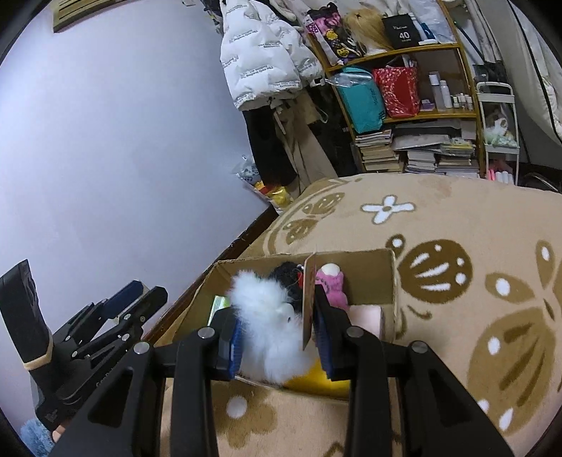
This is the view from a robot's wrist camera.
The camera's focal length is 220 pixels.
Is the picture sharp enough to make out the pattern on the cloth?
Yes, the pattern is clear

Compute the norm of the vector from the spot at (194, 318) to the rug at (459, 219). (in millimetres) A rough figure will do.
Roughly 448 mm.

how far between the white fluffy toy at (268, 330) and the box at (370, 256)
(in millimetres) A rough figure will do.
Roughly 152 mm.

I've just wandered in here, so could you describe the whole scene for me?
An open box holding colourful, soft-looking things sits on a beige and brown flower-patterned cloth, with black gripper parts reaching in from the edge of the view. Behind it are a plain pale wall, some hanging clothes including a white puffy jacket, and a cluttered shelf with bags, bottles and stacks of papers or books.

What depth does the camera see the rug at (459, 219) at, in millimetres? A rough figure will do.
Roughly 289 mm.

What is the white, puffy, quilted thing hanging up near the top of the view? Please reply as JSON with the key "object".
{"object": "puffer jacket"}

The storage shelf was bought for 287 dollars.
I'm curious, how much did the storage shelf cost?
287 dollars

